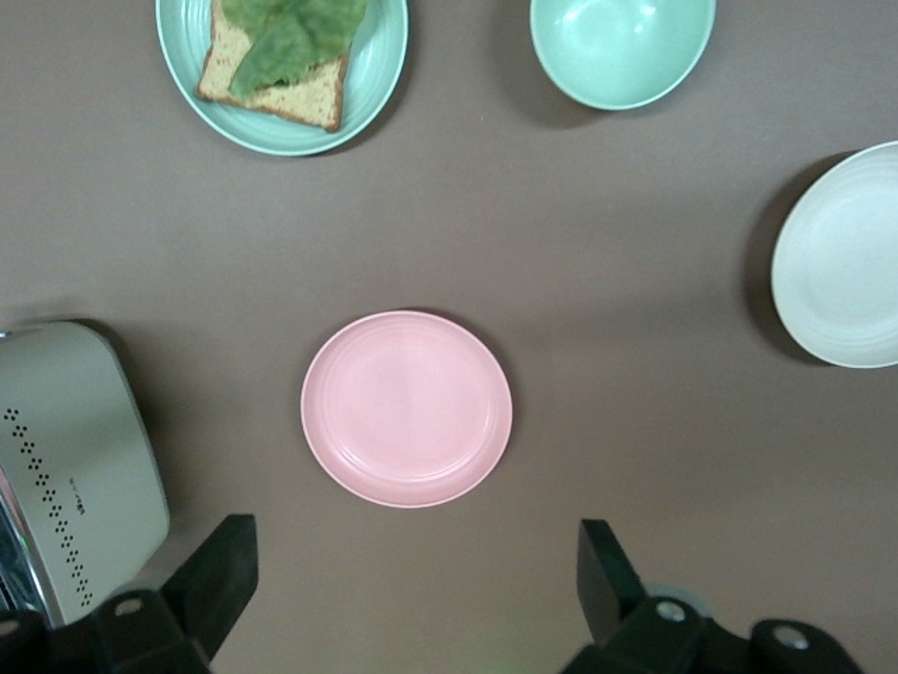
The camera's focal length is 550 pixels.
The in-plane displacement between the gripper axis and the light blue plate @ (615,55) amounts to 14.3 cm to the right and 27.3 cm up.
The Euclidean distance from the gripper fingertips to the pink plate @ (407,396) is 36.2 cm.
